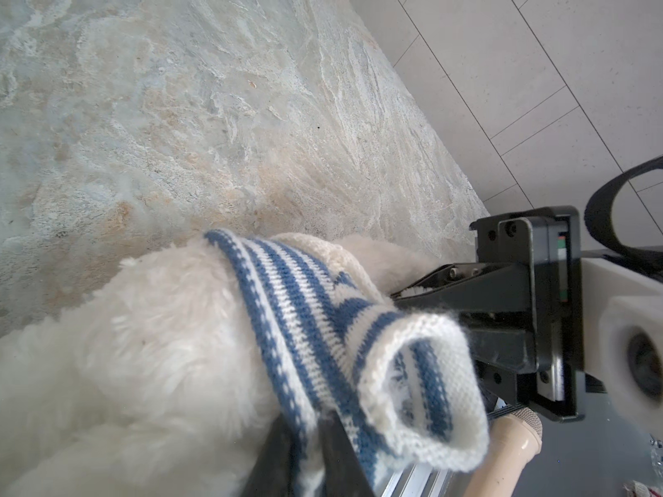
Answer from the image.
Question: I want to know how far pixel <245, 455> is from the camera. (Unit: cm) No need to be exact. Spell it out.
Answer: Seven centimetres.

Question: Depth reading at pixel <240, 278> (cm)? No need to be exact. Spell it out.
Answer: Nine centimetres.

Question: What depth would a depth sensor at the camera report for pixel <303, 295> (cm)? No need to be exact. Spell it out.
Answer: Ten centimetres.

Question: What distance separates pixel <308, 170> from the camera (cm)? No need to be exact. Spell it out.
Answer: Thirty-five centimetres.

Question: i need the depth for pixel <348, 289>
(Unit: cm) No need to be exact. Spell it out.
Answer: Eleven centimetres.

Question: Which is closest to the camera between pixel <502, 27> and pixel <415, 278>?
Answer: Pixel <415, 278>.

